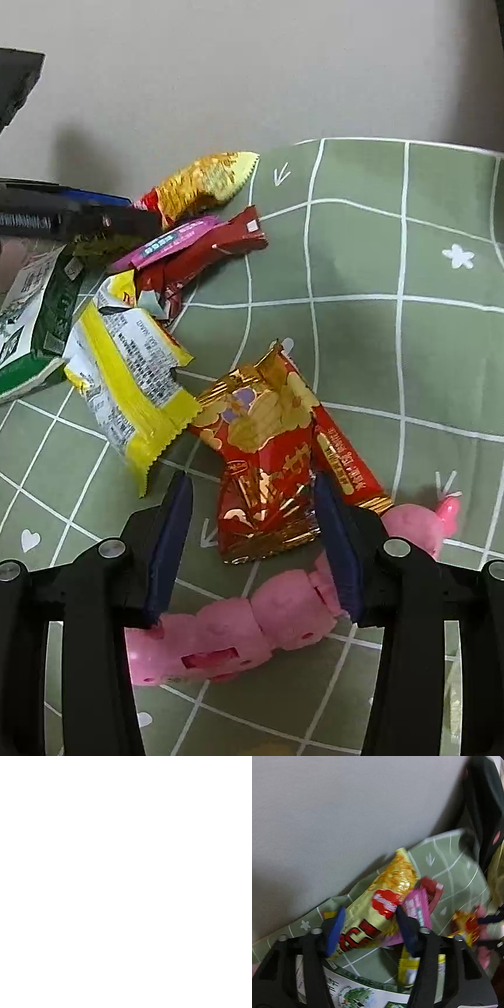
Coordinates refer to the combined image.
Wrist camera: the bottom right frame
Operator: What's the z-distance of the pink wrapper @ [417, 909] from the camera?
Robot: 134 mm
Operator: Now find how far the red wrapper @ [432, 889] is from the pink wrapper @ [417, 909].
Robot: 40 mm
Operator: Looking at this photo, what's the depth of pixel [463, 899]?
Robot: 189 mm
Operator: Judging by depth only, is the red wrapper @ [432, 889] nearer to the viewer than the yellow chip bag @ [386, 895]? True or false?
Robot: false
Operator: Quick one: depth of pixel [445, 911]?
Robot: 191 mm
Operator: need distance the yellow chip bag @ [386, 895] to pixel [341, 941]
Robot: 66 mm
